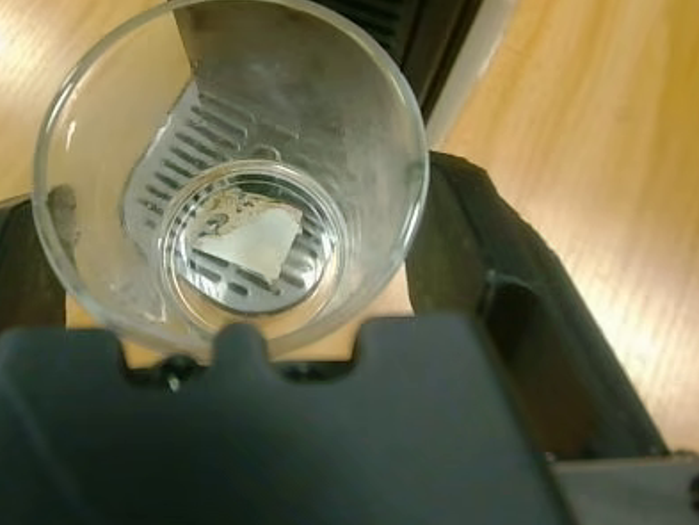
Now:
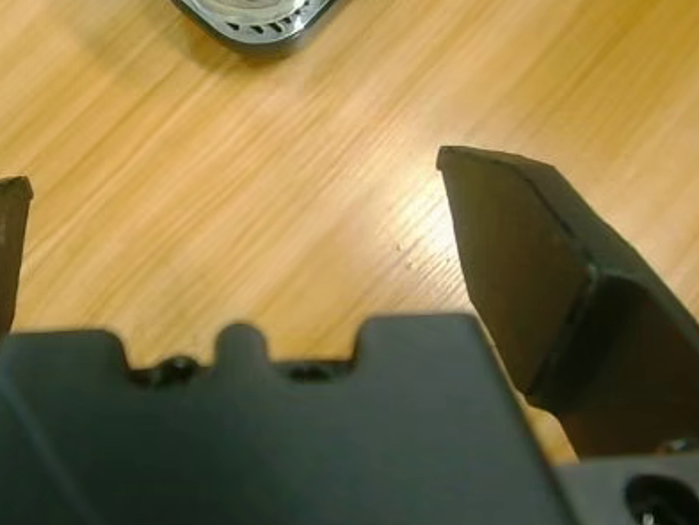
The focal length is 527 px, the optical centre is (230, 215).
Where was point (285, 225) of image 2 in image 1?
out of view
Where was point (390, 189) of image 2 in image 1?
hidden
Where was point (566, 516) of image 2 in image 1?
on the gripper
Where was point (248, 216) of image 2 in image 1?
out of view
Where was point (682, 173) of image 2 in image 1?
out of view
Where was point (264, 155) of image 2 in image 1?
hidden
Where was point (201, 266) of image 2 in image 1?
out of view
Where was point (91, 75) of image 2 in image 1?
hidden
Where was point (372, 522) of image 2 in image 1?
on the gripper
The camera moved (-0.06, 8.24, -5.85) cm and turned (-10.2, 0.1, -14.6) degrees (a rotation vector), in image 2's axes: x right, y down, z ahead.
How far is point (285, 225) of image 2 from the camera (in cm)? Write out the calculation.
In image 1: out of view, so can't triangulate
Depth by eye: about 24.7 cm
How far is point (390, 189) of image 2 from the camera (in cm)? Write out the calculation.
In image 1: hidden, so can't triangulate
Depth by eye: about 24.8 cm
